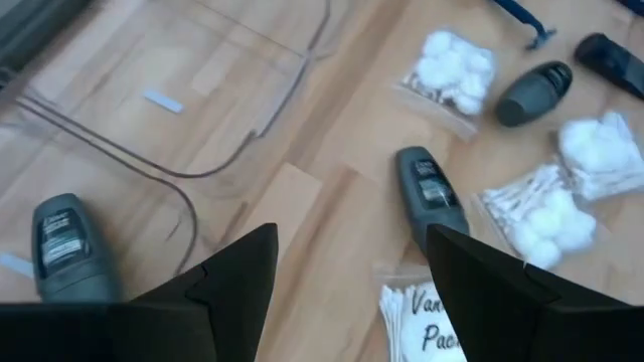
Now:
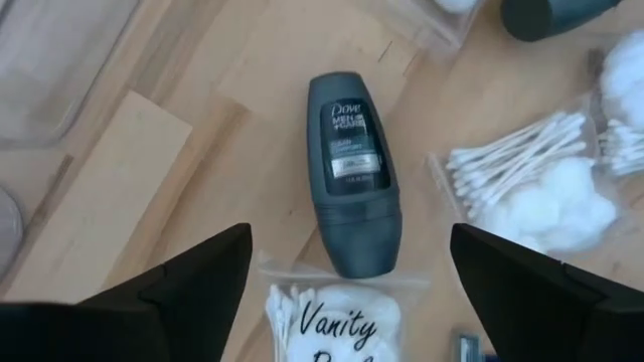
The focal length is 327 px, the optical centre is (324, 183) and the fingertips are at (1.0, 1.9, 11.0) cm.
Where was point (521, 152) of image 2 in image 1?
[527, 189]
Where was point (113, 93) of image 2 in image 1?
[275, 163]
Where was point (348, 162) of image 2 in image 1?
[432, 191]
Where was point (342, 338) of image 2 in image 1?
[443, 312]
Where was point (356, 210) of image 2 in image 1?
[441, 218]
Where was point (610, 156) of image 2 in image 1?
[580, 189]
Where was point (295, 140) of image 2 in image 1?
[387, 189]
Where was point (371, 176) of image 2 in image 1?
[447, 198]
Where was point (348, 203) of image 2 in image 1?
[436, 214]
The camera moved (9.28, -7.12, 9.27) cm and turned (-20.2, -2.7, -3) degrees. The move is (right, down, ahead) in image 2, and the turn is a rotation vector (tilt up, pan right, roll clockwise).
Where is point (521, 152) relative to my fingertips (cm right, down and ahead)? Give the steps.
Same point in image 1: (527, 189)
Lens distortion: small
Corrected for the turn = (527, 189) rotated by (20.2, 2.7, 3) degrees = (563, 80)
Shift in y = 80 − 152 = -72 px
Pixels from centre = 80 − 183 = -103 px
Depth = (focal length × move down − pixels from centre × move ahead) / shift = (327 × (-7.12) − (-103) × 9.27) / (-72) = (-2328.24 − (-954.81)) / (-72) = -1373.43 / (-72) = 19.1 cm
Right of the camera ≈ 11.6 cm
Down from the camera ≈ -1.9 cm
Offset = (right, down, depth) − fingertips = (11.6, -1.9, 19.1) − (1.0, 1.9, 11.0) = (10.6, -3.8, 8.1) cm
Between the fingers? no
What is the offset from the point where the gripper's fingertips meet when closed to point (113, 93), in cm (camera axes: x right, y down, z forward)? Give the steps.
Same point in image 1: (275, 163)
Lens distortion: small
Corrected for the turn = (275, 163) rotated by (20.2, 2.7, 3) degrees = (292, 38)
Shift in x = 292 − 113 = 179 px
Pixels from centre = 292 − 324 = -32 px
Depth = (focal length × move right − pixels from centre × move ahead) / shift = (327 × 9.28 − (-32) × 9.27) / 179 = (3034.56 − (-296.64)) / 179 = 3331.2 / 179 = 18.6 cm
Right of the camera ≈ -12.2 cm
Down from the camera ≈ -5.2 cm
Offset = (right, down, depth) − fingertips = (-12.2, -5.2, 18.6) − (1.0, 1.9, 11.0) = (-13.2, -7.1, 7.6) cm
Between the fingers? no
